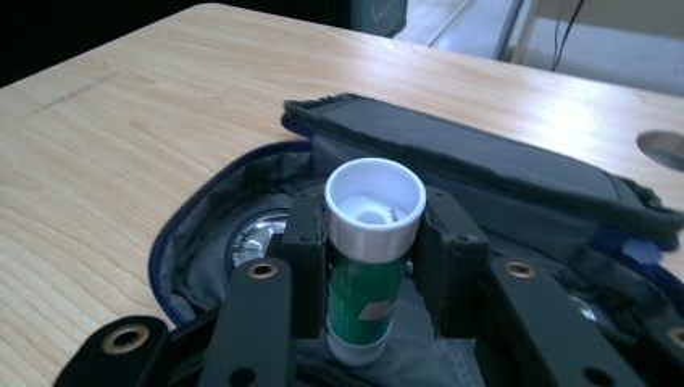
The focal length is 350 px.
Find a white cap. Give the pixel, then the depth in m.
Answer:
(371, 237), 0.084 m

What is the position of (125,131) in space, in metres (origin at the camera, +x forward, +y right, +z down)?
(0.284, -0.176, -0.050)

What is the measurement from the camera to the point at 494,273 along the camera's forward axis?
0.224ft

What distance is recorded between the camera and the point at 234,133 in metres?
0.280

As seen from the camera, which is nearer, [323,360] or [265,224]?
[323,360]

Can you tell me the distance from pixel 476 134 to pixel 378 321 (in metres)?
0.167

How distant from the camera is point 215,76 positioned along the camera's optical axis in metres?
0.344

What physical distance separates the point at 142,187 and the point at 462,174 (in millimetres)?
206

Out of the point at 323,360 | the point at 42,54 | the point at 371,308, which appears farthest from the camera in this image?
the point at 42,54

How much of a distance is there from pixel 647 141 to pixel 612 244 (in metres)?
0.177

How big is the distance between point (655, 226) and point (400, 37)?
6.585ft

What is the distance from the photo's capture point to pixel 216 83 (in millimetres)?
335

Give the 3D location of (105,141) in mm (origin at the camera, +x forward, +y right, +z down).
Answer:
(276, -186, -41)

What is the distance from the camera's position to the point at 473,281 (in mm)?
76

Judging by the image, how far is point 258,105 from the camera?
306 millimetres

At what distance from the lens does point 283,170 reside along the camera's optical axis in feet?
0.708

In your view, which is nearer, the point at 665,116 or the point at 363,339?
the point at 363,339

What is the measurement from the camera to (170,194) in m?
0.234
